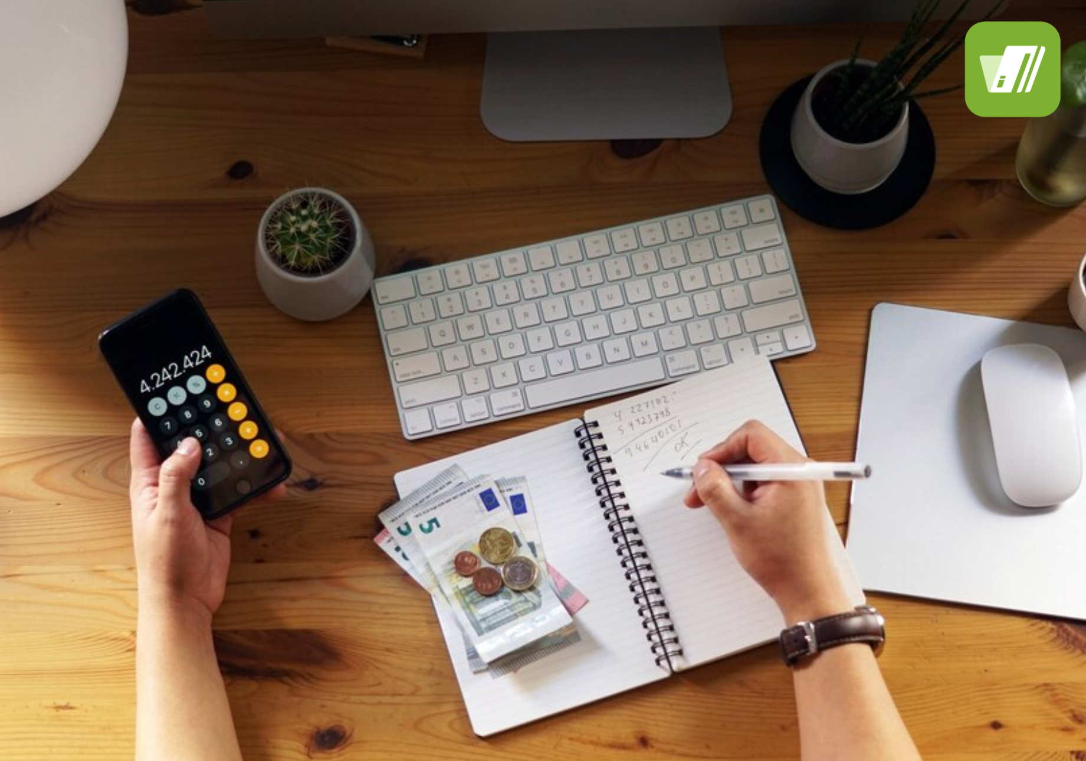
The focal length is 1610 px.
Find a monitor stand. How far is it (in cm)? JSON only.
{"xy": [606, 84], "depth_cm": 118.4}
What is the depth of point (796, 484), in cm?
105.2
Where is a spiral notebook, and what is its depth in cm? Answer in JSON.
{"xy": [630, 544], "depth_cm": 108.5}
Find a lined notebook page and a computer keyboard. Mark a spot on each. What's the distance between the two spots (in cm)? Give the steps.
Lined notebook page: at (580, 563), depth ≈ 108.6 cm
Computer keyboard: at (589, 316), depth ≈ 112.6 cm
Gap in the image plane ≈ 16.8 cm
Depth gap = 112.6 - 108.6 = 4.0 cm
Distance = √(gap in the image plane² + depth gap²) = √(16.8² + 4.0²) = 17.3 cm
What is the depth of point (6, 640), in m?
1.08
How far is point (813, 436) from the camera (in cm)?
111.0
